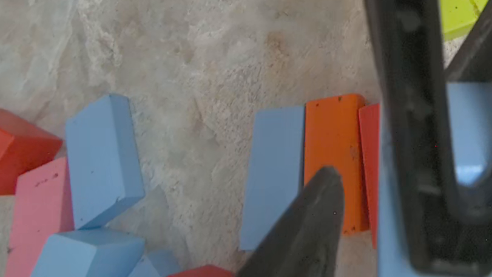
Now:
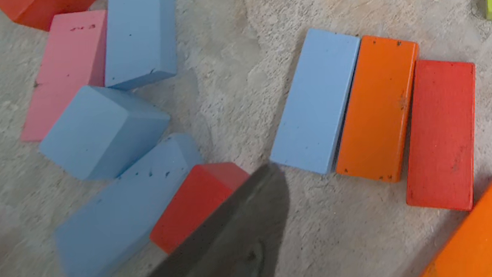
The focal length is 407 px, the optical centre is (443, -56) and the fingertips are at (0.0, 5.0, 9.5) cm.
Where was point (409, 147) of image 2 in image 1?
[369, 194]
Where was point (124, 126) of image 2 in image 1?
[93, 262]
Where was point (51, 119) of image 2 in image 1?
out of view
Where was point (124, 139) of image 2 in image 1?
[96, 275]
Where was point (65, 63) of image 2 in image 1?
[33, 220]
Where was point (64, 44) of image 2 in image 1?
[30, 201]
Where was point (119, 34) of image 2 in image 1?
[82, 174]
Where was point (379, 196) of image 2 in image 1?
[354, 251]
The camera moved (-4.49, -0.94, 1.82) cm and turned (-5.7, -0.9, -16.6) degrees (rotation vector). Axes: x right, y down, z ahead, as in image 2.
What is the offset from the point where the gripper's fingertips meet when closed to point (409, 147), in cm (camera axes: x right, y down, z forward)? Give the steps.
In image 1: (369, 194)
Lens distortion: small
With the camera's turn undone = (369, 194) rotated by (5.7, 0.9, 16.6) degrees = (320, 113)
Shift in x = 320 − 409 = -89 px
Pixels from centre = 320 − 443 = -123 px
Depth = (focal length × move right − pixels from centre × move ahead) / shift = (407 × (-4.49) − (-123) × 1.82) / (-89) = (-1827.43 − (-223.86)) / (-89) = -1603.57 / (-89) = 18.0 cm
Right of the camera ≈ -1.5 cm
Down from the camera ≈ 8.4 cm
From the fingertips = (right, down, depth) − fingertips = (-1.5, 8.4, 18.0) − (0.0, 5.0, 9.5) = (-1.5, 3.4, 8.5) cm
Is that point where the fingertips would close? no
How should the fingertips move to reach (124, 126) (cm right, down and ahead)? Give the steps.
In image 1: (93, 262)
Lens distortion: small
With the camera's turn undone = (93, 262) rotated by (5.7, 0.9, 16.6) degrees = (58, 97)
Shift in x = 58 − 124 = -66 px
Pixels from centre = 58 − 443 = -385 px
Depth = (focal length × move right − pixels from centre × move ahead) / shift = (407 × (-4.49) − (-385) × 1.82) / (-66) = (-1827.43 − (-700.7)) / (-66) = -1126.73 / (-66) = 17.1 cm
Right of the camera ≈ -13.4 cm
Down from the camera ≈ 7.1 cm
From the fingertips = (right, down, depth) − fingertips = (-13.4, 7.1, 17.1) − (0.0, 5.0, 9.5) = (-13.4, 2.1, 7.6) cm
Is that point where the fingertips would close? no
